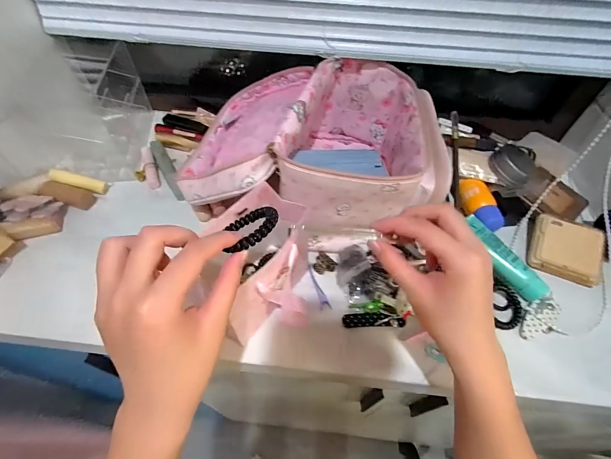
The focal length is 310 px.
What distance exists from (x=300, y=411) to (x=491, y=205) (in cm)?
113.0

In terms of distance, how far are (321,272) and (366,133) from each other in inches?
10.04

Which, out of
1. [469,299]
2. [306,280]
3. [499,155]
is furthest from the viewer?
[499,155]

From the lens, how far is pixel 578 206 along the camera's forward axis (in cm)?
42.9

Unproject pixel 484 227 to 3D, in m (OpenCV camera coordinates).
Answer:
(0.229, -0.002, 0.396)

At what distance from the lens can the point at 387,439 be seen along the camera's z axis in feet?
3.720

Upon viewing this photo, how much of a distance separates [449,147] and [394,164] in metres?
0.098

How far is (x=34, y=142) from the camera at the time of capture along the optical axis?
0.437m

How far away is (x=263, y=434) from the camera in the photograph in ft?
3.865

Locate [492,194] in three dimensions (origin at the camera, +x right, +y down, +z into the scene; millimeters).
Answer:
(261, -49, 430)

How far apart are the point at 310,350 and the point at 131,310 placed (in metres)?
0.216

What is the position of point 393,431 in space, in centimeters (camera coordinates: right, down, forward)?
(32.2, 74.1, 113.4)

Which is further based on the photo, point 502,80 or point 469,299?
point 502,80

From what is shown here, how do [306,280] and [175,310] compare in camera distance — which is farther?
[306,280]

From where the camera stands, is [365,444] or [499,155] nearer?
[499,155]

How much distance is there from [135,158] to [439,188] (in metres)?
0.459

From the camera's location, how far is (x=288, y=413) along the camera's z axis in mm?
1209

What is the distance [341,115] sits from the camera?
1.665 feet

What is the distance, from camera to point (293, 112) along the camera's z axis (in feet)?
1.159

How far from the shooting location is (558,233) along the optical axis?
39.3 centimetres

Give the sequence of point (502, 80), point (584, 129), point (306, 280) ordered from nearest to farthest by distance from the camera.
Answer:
point (306, 280) → point (584, 129) → point (502, 80)

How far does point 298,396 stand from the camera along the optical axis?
48.55 inches

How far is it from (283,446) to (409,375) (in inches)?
43.15
